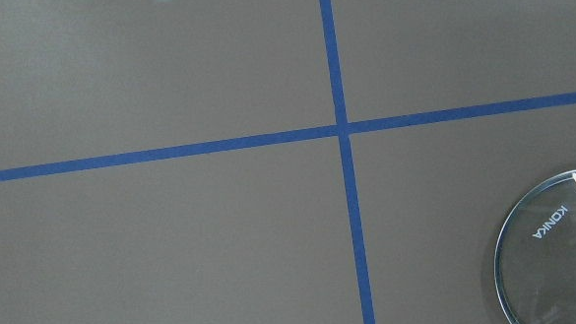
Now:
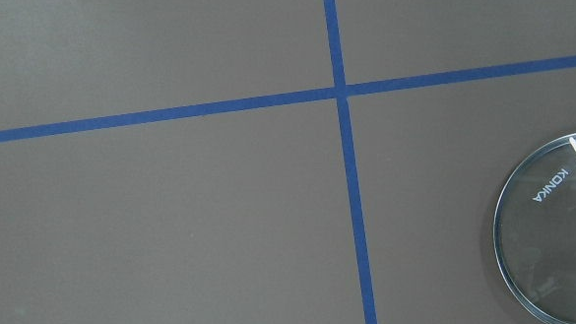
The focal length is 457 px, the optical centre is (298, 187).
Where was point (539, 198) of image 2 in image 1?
[538, 235]
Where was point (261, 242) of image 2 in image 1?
[265, 278]
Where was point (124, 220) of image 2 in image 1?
[131, 256]
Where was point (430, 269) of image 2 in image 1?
[432, 303]
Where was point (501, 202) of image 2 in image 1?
[502, 236]
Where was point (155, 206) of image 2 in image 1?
[161, 242]
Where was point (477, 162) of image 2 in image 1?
[477, 198]
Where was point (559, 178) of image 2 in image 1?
[559, 215]
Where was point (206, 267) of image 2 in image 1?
[211, 302]
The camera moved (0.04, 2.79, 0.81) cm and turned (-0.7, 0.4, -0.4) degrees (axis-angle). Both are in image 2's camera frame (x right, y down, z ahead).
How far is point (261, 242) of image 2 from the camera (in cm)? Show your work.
Match in image 1: (265, 278)
Lens distortion: small
With the camera's turn undone = (265, 278) rotated by (0.7, -0.4, 0.4) degrees = (261, 272)
Parallax in y = 272 − 242 = 30 px
Pixels from centre = 272 − 187 = 85 px
Depth = (focal length × move down − pixels from centre × move ahead) / parallax = (457 × 2.79 − 85 × 0.81) / 30 = (1275.03 − 68.85) / 30 = 1206.18 / 30 = 40.2 cm
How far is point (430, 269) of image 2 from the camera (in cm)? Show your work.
Match in image 1: (432, 303)
Lens distortion: small
With the camera's turn undone = (432, 303) rotated by (0.7, -0.4, 0.4) degrees = (427, 298)
Parallax in y = 298 − 269 = 29 px
Pixels from centre = 298 − 187 = 111 px
Depth = (focal length × move down − pixels from centre × move ahead) / parallax = (457 × 2.79 − 111 × 0.81) / 29 = (1275.03 − 89.91) / 29 = 1185.12 / 29 = 40.9 cm
